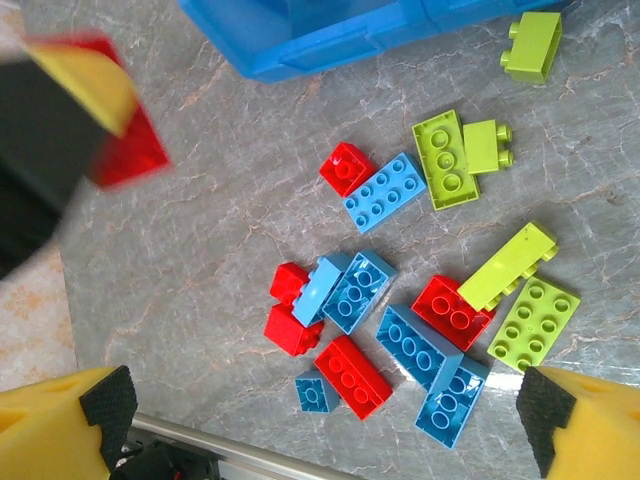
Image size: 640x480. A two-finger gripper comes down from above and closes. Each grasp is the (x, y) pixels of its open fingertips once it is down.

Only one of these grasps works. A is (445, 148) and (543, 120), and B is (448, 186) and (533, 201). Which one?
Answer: A

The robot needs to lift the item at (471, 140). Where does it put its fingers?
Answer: [[454, 144], [534, 158]]

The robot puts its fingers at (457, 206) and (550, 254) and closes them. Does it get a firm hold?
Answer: No

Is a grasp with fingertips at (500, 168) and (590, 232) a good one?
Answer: No

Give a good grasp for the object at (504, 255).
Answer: [[426, 265], [509, 325]]

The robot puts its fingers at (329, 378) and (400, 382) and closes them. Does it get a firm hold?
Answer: No

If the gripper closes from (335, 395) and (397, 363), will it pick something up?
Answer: No

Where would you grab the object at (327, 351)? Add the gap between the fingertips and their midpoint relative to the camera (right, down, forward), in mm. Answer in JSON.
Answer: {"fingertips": [[332, 329], [381, 418]], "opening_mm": 85, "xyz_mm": [28, 119, 341]}

